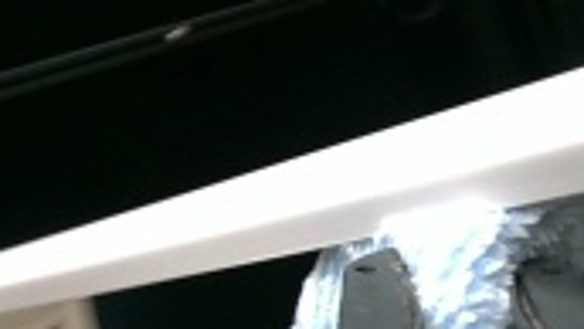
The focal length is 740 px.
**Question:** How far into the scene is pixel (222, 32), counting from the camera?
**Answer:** Roughly 1.39 metres.

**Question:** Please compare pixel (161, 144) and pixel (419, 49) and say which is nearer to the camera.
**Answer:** Pixel (161, 144).

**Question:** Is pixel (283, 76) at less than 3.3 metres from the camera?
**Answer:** Yes.

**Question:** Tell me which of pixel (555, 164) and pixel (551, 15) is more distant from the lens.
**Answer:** Pixel (551, 15).

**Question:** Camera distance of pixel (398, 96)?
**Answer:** Roughly 1.63 metres.

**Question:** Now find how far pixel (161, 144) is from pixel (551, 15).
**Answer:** Roughly 0.91 metres.

